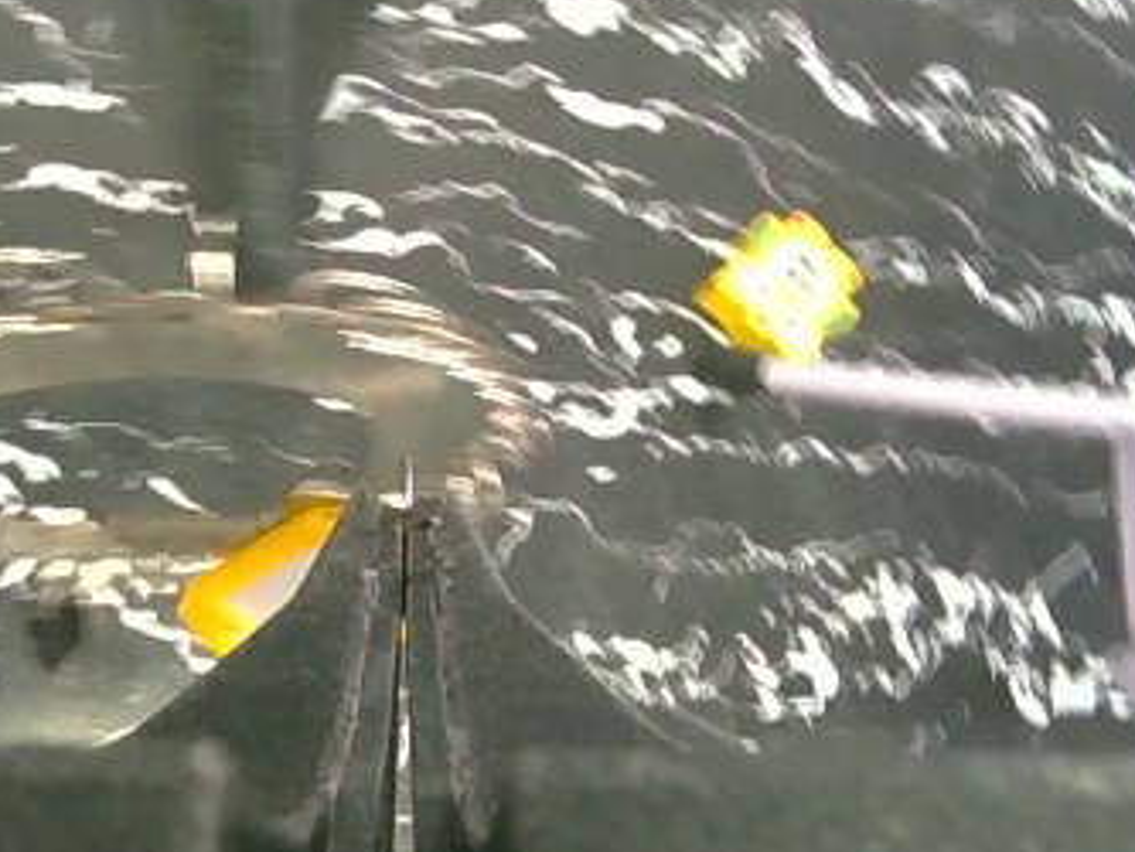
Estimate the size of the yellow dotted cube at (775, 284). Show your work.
Real size: about 5.6 cm
Edge pixels: (737, 246), (831, 340)
Size in the image = sqrt((831 - 737)^2 + (340 - 246)^2) = 133 px
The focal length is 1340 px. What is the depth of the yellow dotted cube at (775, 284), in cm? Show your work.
Distance from the camera = focal length * real size / size in the image = 1340 * 5.6 / 133 = 56.4 cm
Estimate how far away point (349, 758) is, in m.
0.08
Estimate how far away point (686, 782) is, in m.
0.03
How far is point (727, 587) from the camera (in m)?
0.52
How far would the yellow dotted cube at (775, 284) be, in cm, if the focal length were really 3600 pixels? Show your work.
Distance from the camera = focal length * real size / size in the image = 3600 * 5.6 / 133 = 151.6 cm
